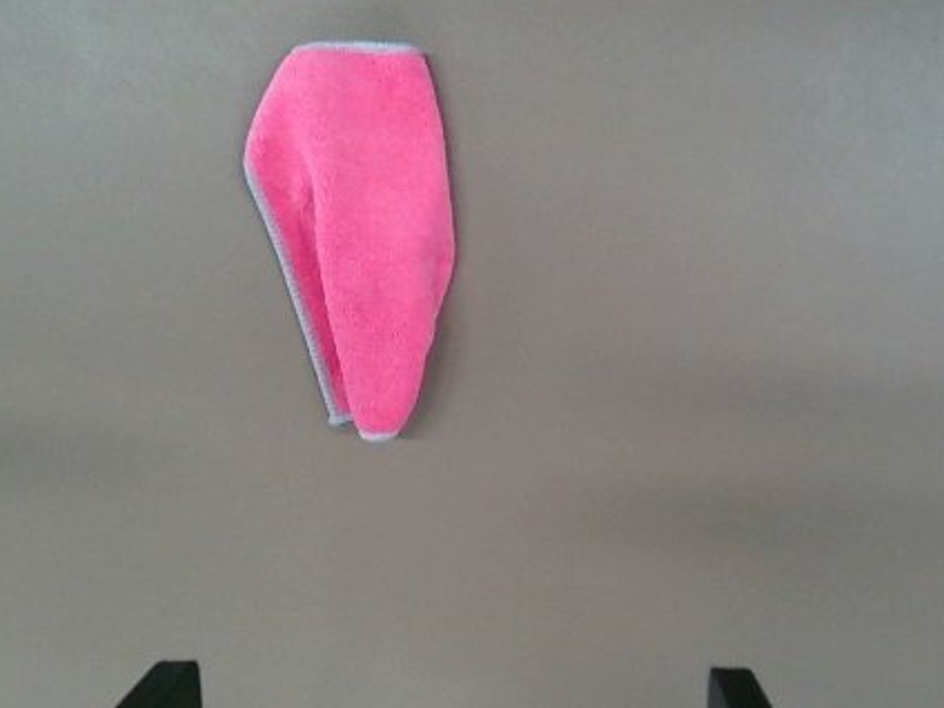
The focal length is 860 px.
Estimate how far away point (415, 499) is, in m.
0.598
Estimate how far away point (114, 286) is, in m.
0.554
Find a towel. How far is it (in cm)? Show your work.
Location: (343, 161)
Opposite edges: (333, 43), (375, 440)
Size in the image = sqrt((375 - 333)**2 + (440 - 43)**2) = 399 px
Actual size ~ 24.5 cm
Distance from the camera = focal length * actual size / size in the image = 860 * 24.5 / 399 = 52.8 cm
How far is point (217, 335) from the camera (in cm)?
56.6
